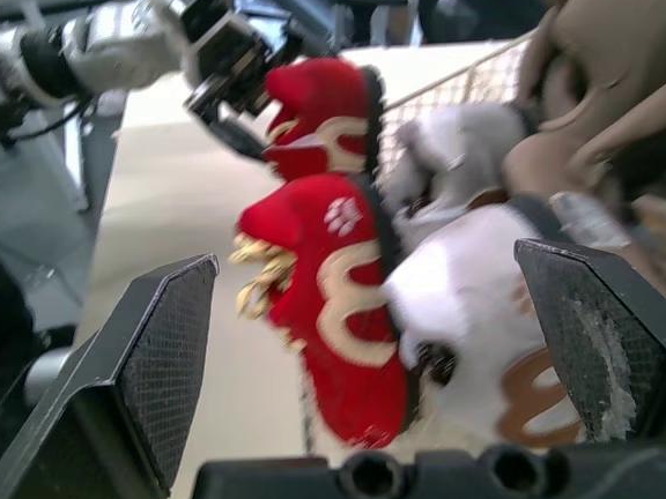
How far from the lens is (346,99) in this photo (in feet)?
0.866

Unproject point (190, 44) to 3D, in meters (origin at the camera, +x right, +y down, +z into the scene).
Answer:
(-0.096, -0.138, 0.300)

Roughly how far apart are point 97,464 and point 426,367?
133 mm

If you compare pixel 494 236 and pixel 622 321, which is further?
pixel 494 236

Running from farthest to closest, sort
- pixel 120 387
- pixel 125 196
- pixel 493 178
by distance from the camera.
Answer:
pixel 125 196 > pixel 493 178 > pixel 120 387

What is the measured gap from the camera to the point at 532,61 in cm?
23.1

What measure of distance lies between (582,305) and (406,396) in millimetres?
172

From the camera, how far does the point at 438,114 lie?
0.671 ft

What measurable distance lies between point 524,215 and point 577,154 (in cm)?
4.9

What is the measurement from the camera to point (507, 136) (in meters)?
0.209

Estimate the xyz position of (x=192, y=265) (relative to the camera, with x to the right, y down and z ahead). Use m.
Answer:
(-0.028, 0.003, 0.090)

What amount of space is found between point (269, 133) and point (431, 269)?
0.170m

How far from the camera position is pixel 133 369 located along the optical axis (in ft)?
0.211

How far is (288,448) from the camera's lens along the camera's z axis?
314 millimetres

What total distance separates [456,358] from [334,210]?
87 millimetres

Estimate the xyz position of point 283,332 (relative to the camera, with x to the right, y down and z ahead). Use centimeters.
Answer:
(-2.4, 4.1, 22.4)

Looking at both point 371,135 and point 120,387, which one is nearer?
point 120,387

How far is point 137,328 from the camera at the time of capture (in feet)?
0.222

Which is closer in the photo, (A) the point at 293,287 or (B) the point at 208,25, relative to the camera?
(A) the point at 293,287

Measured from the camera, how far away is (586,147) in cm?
17.4

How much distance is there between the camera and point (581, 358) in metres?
0.080

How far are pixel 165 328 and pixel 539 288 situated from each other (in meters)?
0.076

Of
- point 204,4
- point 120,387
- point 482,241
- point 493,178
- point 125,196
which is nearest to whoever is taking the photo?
point 120,387
